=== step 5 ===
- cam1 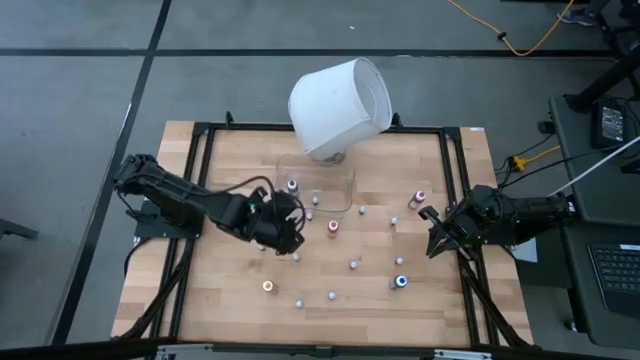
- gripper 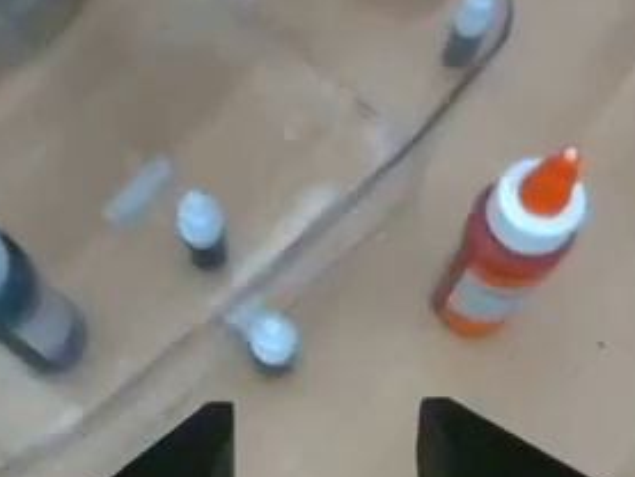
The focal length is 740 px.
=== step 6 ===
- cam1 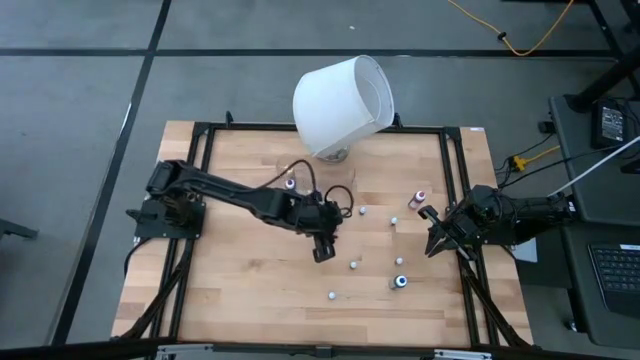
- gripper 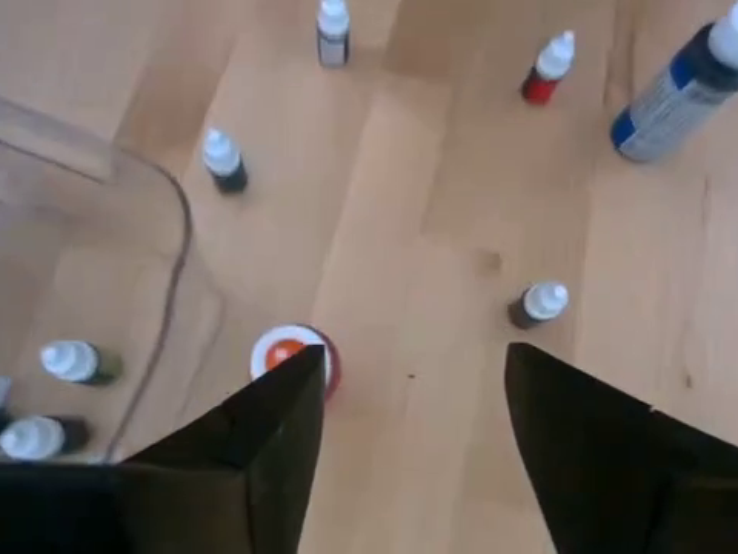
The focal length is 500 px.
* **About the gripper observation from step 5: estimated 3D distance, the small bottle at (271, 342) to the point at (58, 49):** 19.1 centimetres
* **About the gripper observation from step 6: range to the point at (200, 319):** 26.9 centimetres
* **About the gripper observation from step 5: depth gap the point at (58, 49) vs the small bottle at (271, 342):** 6.7 centimetres
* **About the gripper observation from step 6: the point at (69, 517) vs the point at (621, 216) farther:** The point at (621, 216)
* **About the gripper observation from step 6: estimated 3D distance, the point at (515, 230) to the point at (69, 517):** 29.6 centimetres
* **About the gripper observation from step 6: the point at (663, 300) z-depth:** 30.0 centimetres
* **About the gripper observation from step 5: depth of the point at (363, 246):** 33.6 centimetres
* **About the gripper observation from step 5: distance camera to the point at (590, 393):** 31.4 centimetres
